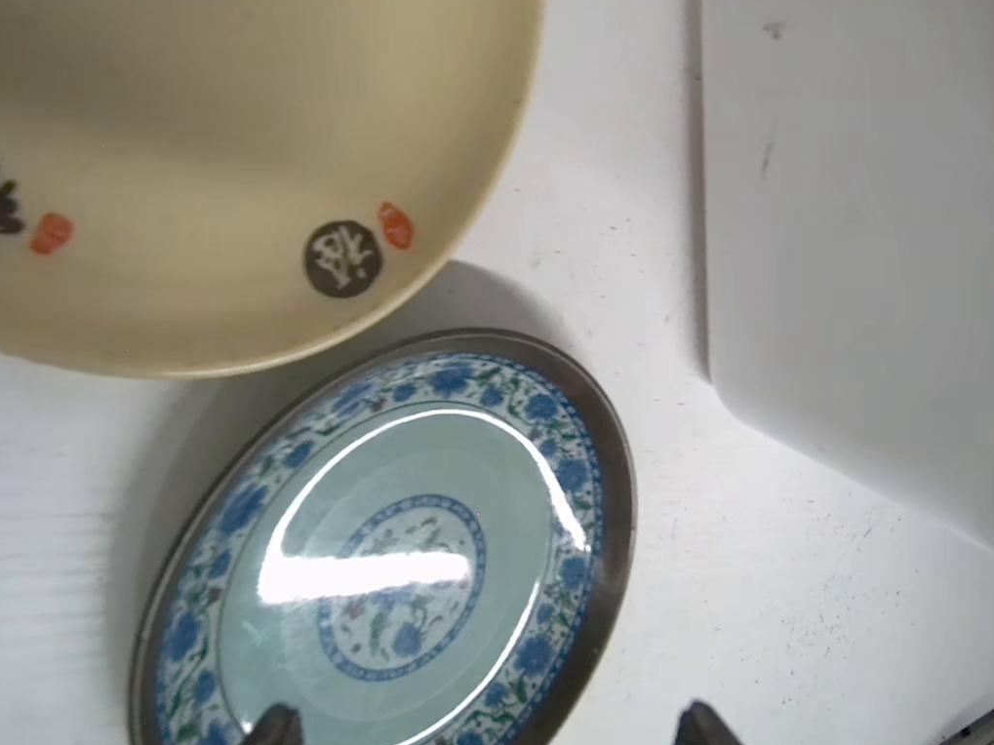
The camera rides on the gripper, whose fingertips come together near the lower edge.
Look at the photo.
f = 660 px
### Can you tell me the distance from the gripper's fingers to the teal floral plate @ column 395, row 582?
9.7cm from the fingertips.

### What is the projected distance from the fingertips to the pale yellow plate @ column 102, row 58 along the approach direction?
The pale yellow plate @ column 102, row 58: 7.2cm.

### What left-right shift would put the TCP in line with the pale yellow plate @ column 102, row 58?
Best guess: 6.9cm to the left.

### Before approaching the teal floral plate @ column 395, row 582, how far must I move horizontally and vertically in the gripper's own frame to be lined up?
The gripper should go 2.4cm to the left and 5.0cm down.

